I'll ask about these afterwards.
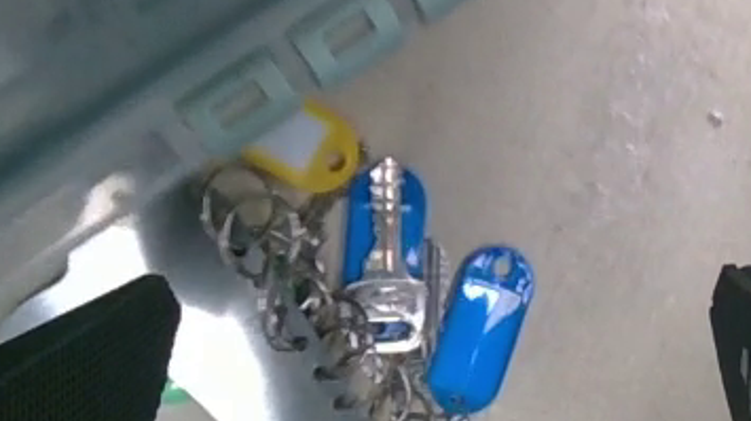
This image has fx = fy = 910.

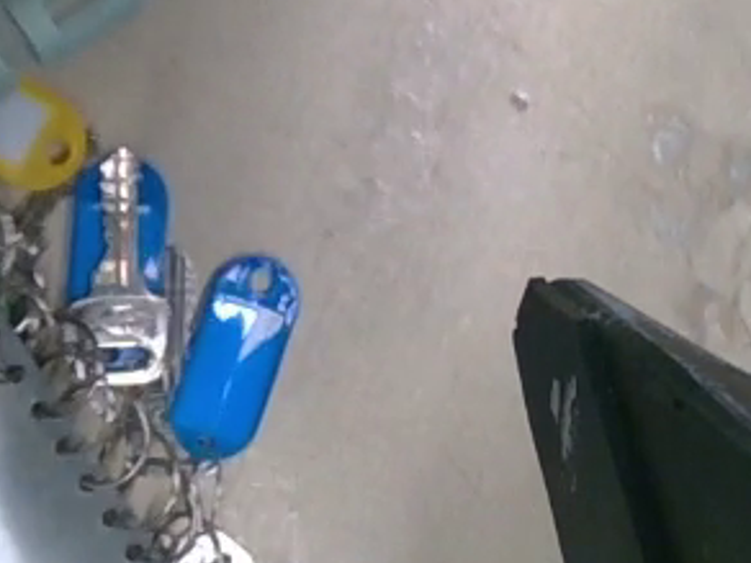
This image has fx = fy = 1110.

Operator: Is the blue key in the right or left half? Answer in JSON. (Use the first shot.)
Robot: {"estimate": "right"}
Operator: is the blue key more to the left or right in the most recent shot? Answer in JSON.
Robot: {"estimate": "left"}
